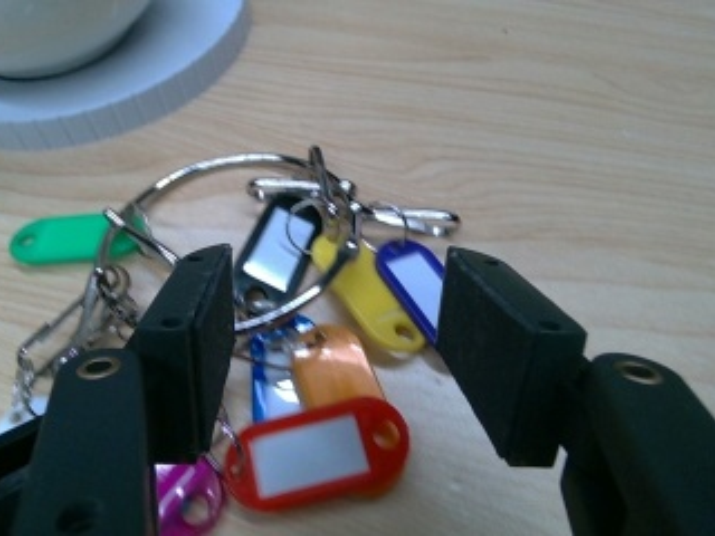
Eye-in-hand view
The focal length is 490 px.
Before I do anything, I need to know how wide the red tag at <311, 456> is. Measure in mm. about 21 mm
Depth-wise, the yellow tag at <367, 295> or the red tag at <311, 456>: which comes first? the red tag
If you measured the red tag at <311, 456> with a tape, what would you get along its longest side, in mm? about 47 mm
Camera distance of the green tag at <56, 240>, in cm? about 16.8 cm
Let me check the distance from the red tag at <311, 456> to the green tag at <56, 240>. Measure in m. about 0.114 m
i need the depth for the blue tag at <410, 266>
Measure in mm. about 155 mm
